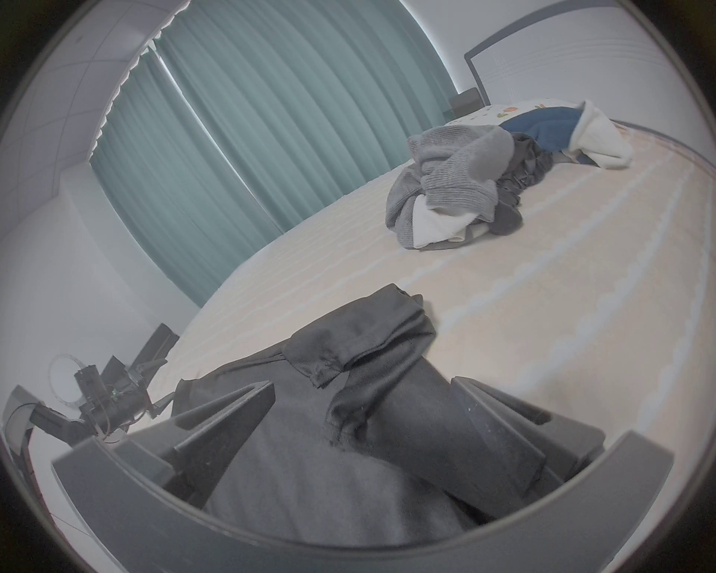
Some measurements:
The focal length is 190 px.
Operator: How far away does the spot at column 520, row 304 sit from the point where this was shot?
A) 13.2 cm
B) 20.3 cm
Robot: A)
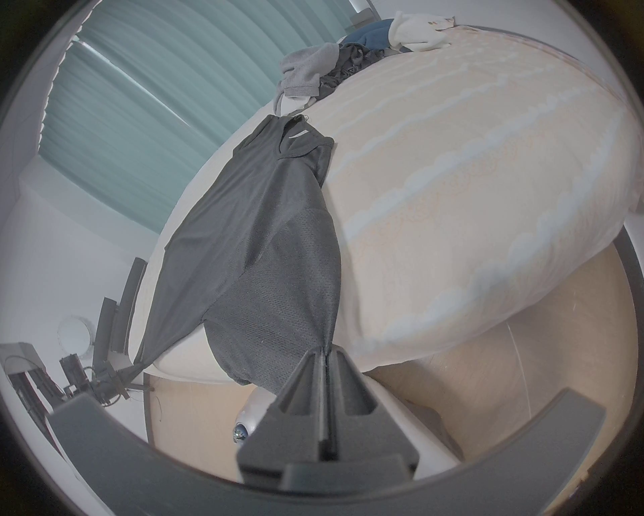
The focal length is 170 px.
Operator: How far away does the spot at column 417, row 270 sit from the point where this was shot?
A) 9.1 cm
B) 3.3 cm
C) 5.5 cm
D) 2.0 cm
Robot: A)
